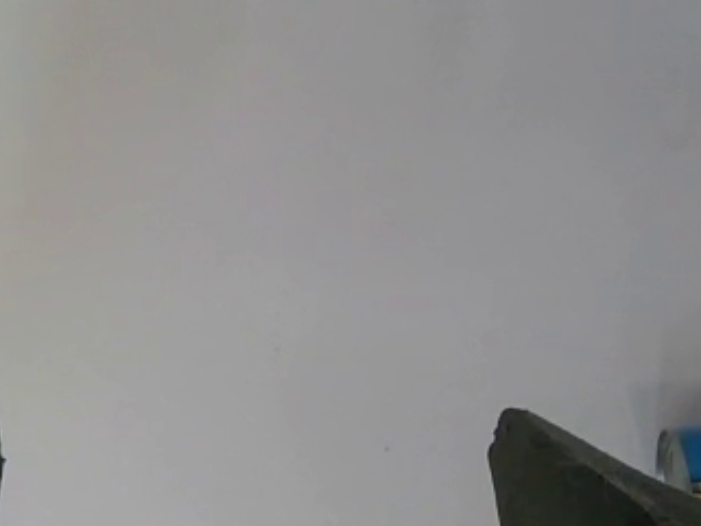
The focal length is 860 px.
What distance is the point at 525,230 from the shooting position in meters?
0.480

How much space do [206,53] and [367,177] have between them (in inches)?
5.96

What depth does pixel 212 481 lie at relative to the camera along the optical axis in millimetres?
443

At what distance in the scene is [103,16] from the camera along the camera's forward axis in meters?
0.602

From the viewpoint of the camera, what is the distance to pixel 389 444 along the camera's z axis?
43.9cm

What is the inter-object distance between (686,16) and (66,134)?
0.387m

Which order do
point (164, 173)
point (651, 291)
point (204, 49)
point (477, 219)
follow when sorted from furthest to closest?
1. point (204, 49)
2. point (164, 173)
3. point (477, 219)
4. point (651, 291)

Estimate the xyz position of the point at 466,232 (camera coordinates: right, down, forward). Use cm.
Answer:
(6.3, -1.6, 48.5)

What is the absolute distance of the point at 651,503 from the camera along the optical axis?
104 mm

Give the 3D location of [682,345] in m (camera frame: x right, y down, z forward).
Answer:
(0.163, 0.042, 0.440)

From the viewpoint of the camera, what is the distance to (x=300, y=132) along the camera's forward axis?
20.94 inches

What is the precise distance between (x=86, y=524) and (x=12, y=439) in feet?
0.237

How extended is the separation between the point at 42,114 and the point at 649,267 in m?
0.395

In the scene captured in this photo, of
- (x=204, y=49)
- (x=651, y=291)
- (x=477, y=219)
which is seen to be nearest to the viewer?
(x=651, y=291)

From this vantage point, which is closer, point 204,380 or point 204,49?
point 204,380

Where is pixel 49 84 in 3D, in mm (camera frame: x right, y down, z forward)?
(-210, -125, 583)

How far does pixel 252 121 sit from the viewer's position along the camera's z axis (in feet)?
1.775

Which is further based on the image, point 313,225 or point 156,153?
point 156,153

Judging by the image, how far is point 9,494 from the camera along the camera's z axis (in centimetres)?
45.5

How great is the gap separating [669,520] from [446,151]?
1.386ft

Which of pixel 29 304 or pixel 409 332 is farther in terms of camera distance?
pixel 29 304

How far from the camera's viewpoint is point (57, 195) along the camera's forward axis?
54.1 centimetres

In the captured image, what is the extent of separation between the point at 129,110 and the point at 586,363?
1.074 ft
